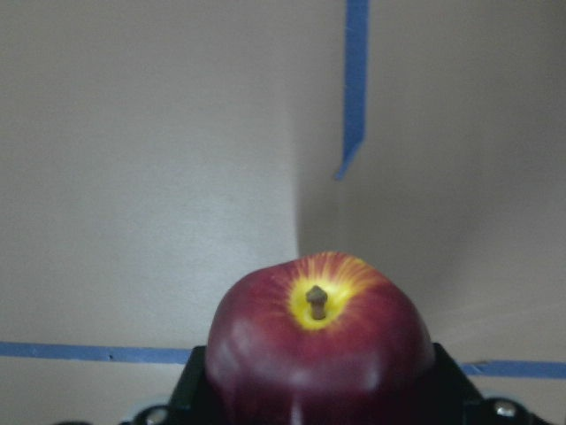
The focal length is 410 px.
Comparing how far point x=423, y=303 and point x=548, y=59 are from the camera, the nearer is point x=548, y=59.
The range from the camera to point x=253, y=168 is 19.7 cm.
Relative to the camera, point x=250, y=106 sits at a depth of 18.9 cm.
Along the camera's viewing axis, point x=283, y=328 is 12.7 cm out.
From point x=458, y=135 to point x=423, y=303 it is 8.2 cm.
The camera's distance to point x=3, y=27 comes out to 19.5 cm.
